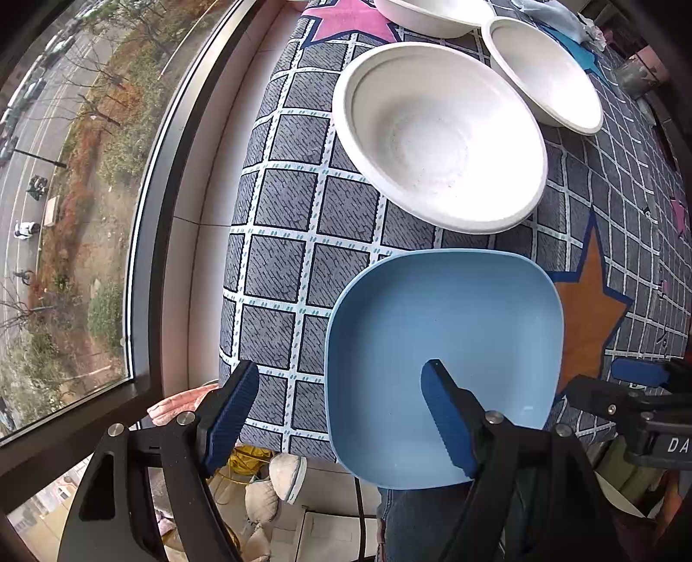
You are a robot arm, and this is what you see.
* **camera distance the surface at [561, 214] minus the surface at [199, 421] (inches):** 3.3
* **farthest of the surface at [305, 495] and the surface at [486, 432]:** surface at [305, 495]
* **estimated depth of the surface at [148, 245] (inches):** 20.3
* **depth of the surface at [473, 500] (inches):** 1.7
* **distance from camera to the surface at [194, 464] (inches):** 2.1
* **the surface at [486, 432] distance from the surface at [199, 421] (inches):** 3.6
